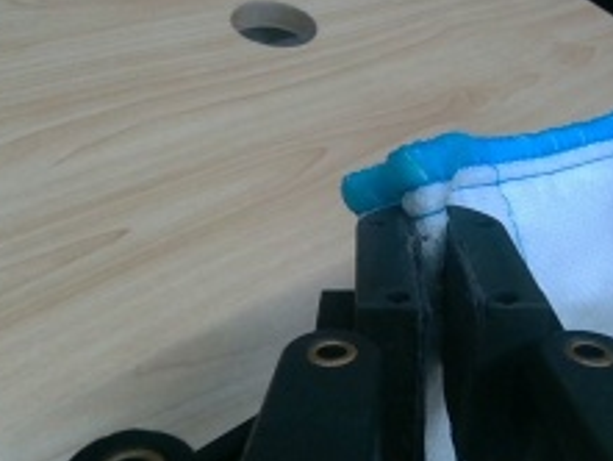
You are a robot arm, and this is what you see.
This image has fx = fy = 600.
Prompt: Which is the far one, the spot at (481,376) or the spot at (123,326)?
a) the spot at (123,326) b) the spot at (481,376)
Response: a)

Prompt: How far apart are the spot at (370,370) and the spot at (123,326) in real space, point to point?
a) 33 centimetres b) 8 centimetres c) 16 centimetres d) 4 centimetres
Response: c)

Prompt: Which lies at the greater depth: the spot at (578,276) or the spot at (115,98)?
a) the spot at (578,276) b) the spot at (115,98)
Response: b)

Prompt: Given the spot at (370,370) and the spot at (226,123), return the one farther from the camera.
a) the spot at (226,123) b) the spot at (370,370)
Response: a)

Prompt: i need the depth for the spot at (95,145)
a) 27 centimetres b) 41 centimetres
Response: a)

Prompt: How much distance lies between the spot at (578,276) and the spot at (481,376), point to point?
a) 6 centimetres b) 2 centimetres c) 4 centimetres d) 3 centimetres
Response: a)

